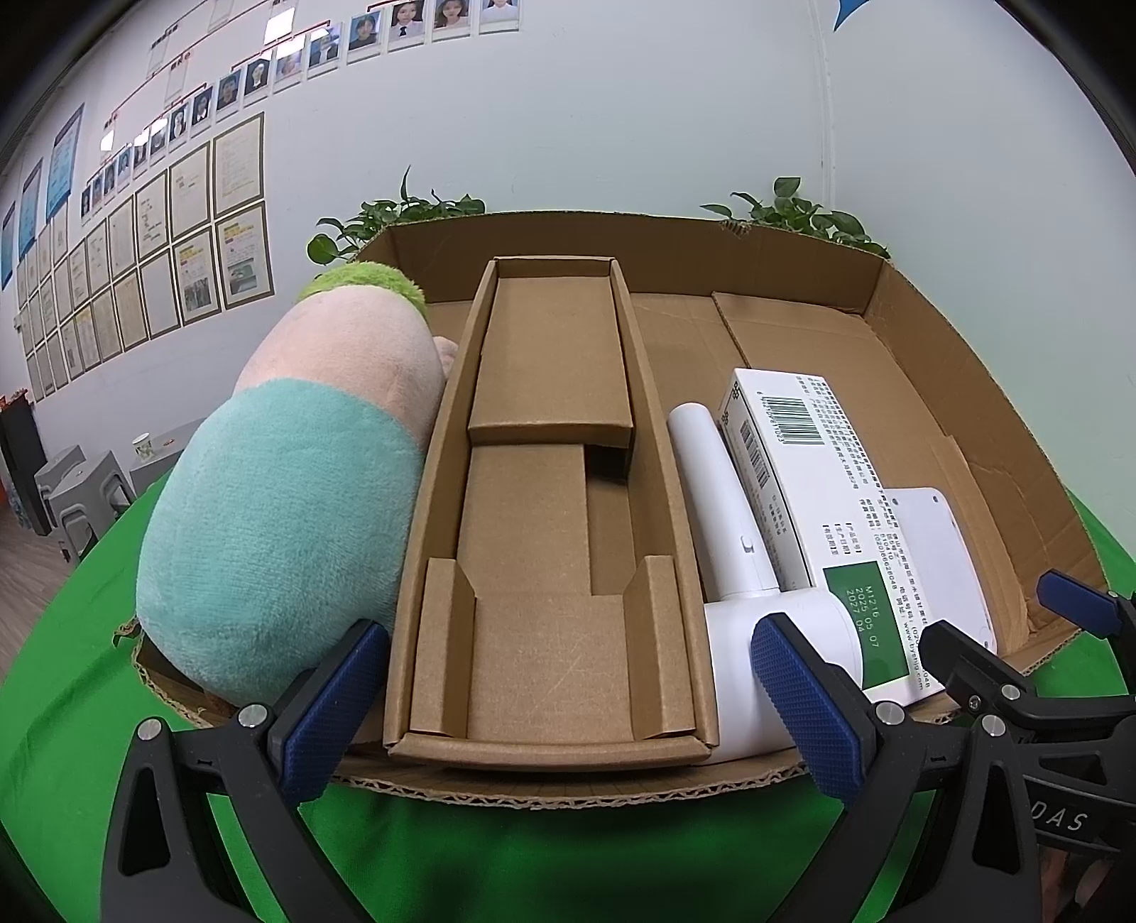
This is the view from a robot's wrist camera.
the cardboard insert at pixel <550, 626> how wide around 3.3 inches
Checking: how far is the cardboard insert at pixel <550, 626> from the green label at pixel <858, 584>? around 4.9 inches
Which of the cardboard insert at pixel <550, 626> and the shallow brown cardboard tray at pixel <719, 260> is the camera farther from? the shallow brown cardboard tray
